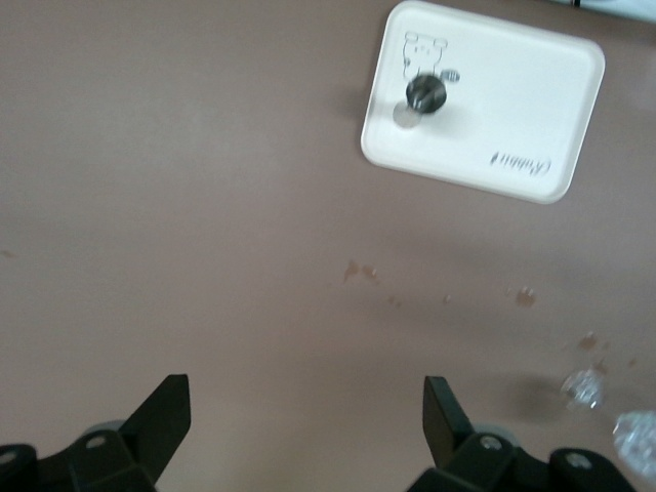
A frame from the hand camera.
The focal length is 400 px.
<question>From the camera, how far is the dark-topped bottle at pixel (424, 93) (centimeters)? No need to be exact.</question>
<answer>about 53 centimeters</answer>
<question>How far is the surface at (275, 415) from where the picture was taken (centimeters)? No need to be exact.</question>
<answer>about 63 centimeters</answer>
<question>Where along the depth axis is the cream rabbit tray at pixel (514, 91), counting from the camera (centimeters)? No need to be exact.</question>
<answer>about 55 centimeters</answer>
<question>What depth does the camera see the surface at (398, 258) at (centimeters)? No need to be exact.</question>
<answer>about 59 centimeters</answer>
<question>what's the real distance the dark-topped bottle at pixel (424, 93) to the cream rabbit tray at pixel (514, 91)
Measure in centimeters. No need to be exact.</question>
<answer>about 13 centimeters</answer>
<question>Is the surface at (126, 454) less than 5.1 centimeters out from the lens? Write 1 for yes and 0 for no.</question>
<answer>0</answer>
